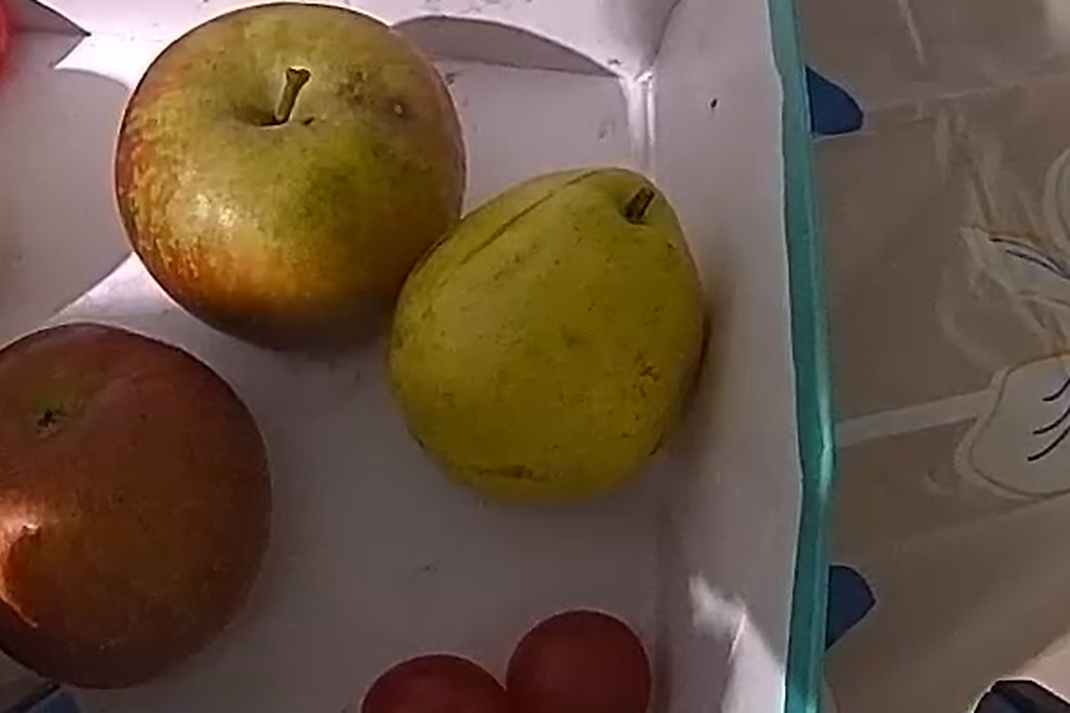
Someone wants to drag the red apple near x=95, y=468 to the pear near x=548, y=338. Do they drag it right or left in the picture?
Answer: Right.
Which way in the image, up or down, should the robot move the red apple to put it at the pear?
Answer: Up.
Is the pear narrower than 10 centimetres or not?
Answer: Yes.
